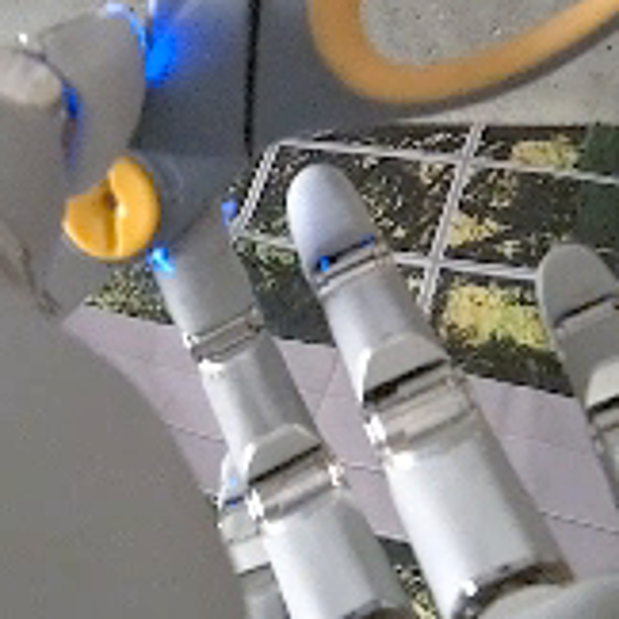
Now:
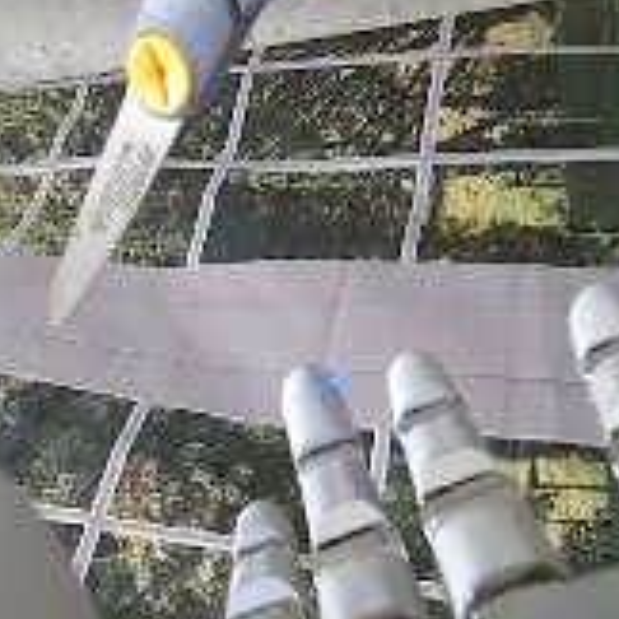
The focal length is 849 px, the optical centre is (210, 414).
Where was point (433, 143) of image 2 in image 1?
[445, 246]
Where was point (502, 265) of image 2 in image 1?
[496, 382]
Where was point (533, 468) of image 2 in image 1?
hidden
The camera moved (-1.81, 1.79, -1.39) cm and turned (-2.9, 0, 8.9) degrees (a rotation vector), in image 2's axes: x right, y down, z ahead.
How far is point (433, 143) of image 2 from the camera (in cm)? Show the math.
In image 1: (445, 246)
Lens distortion: small, but non-square pixels can throw off triangulation
Depth by eye ≈ 79.1 cm
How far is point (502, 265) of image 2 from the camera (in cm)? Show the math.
In image 1: (496, 382)
Lens distortion: small, but non-square pixels can throw off triangulation
Depth by eye ≈ 69.6 cm
